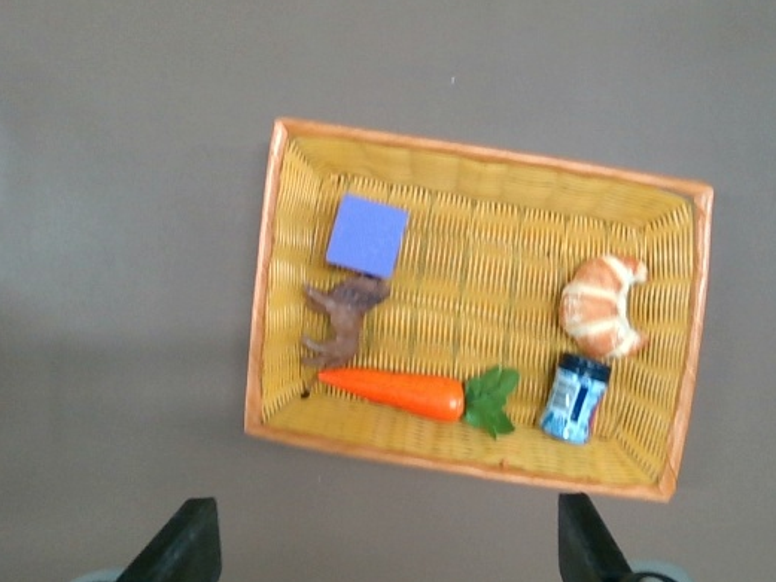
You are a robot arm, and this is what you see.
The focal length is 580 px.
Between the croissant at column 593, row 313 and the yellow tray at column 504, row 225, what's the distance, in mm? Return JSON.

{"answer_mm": 121}

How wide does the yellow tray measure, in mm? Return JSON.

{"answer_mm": 393}

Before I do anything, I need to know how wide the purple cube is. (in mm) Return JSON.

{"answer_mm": 60}

